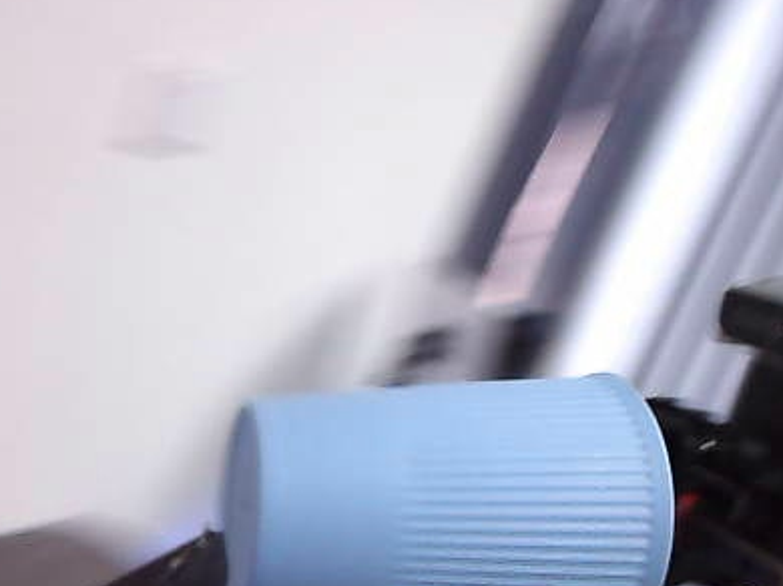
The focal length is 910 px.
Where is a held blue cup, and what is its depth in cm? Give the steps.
Pixel: (450, 506)
Endpoints: (221, 509), (673, 509)
Size in the image = 673 - 221 = 452 px
Actual size ≈ 12.2 cm
Distance = focal length * actual size / size in the image = 910 * 12.2 / 452 = 24.6 cm
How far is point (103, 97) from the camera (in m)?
0.878
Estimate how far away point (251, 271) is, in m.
1.173
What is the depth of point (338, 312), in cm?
138.2
